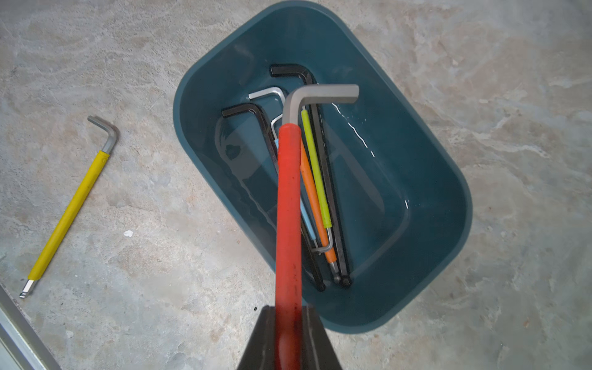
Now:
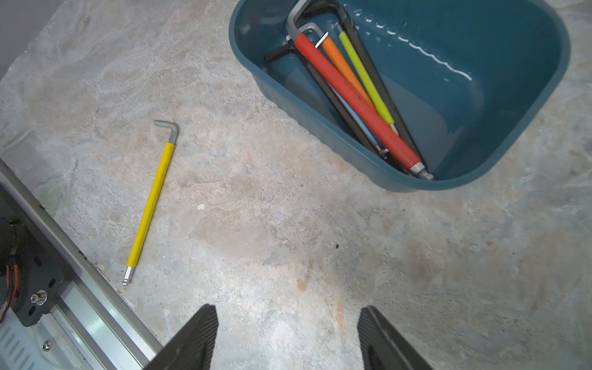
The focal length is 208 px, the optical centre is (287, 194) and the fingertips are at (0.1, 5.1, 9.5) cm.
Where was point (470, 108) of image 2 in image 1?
[398, 226]
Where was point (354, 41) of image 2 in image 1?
[314, 123]
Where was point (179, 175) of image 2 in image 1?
[110, 190]
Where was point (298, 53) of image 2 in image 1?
[257, 116]
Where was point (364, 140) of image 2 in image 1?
[304, 231]
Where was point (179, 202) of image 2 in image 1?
[104, 221]
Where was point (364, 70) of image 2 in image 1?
[318, 155]
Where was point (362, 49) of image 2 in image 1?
[320, 134]
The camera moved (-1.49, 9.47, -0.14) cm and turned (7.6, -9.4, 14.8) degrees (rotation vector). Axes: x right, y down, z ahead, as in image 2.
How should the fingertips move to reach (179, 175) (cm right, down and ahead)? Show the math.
Same point in image 1: (110, 190)
Lens distortion: small
Without the rotation = (110, 190) rotated by (-7.6, 9.4, -14.8) degrees = (167, 254)
Shift in y = 254 - 175 = 79 px
Pixels from centre = 254 - 194 = 60 px
Depth = (focal length × move down - pixels from centre × move ahead) / shift = (208 × 9.47 - 60 × (-0.14)) / 79 = (1969.76 - (-8.4)) / 79 = 1978.16 / 79 = 25.0 cm
Right of the camera = (x - centre x) × depth / focal length = (179 - 287) × 25.0 / 208 = -13.0 cm
Down from the camera = (y - centre y) × depth / focal length = (175 - 194) × 25.0 / 208 = -2.3 cm
Offset = (right, down, depth) - fingertips = (-13.0, -2.3, 25.0) - (0.1, 5.1, 9.5) = (-13.1, -7.4, 15.5) cm
Between the fingers? no
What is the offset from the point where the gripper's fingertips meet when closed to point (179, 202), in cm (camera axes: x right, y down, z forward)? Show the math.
Same point in image 1: (104, 221)
Lens distortion: small
Without the rotation = (104, 221) rotated by (-7.6, 9.4, -14.8) degrees = (166, 283)
Shift in y = 283 - 202 = 81 px
Pixels from centre = 283 - 194 = 89 px
Depth = (focal length × move down - pixels from centre × move ahead) / shift = (208 × 9.47 - 89 × (-0.14)) / 81 = (1969.76 - (-12.46)) / 81 = 1982.22 / 81 = 24.5 cm
Right of the camera = (x - centre x) × depth / focal length = (179 - 287) × 24.5 / 208 = -12.7 cm
Down from the camera = (y - centre y) × depth / focal length = (202 - 194) × 24.5 / 208 = 0.9 cm
Offset = (right, down, depth) - fingertips = (-12.7, 0.9, 24.5) - (0.1, 5.1, 9.5) = (-12.8, -4.2, 15.0) cm
Between the fingers? no
